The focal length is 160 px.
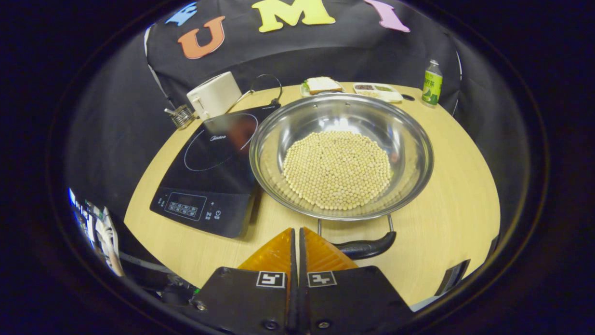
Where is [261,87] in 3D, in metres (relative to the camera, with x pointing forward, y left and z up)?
(0.679, 0.182, 0.466)

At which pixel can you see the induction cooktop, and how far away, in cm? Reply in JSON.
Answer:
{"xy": [212, 170], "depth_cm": 24.7}

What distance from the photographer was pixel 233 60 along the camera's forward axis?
540 millimetres

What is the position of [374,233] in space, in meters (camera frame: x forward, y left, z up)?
(0.175, -0.106, -0.102)

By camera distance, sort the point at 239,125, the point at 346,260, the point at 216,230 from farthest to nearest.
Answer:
the point at 239,125 → the point at 216,230 → the point at 346,260

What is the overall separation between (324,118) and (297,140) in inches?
2.95

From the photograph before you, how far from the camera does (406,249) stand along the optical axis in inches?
5.60

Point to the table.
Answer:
[463, 186]

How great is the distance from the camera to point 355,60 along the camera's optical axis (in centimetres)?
51.5

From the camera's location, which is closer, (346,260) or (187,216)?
(346,260)

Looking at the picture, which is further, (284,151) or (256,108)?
(256,108)

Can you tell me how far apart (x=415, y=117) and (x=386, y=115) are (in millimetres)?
183

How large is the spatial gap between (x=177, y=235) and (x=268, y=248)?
0.26 meters

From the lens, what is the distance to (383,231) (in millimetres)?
173

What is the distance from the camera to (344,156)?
25.2 centimetres

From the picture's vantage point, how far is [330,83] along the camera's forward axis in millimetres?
452

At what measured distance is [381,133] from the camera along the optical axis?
251 millimetres

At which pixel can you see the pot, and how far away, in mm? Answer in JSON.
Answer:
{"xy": [341, 156], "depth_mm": 253}

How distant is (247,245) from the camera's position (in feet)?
0.65

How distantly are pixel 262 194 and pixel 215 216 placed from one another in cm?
9.3
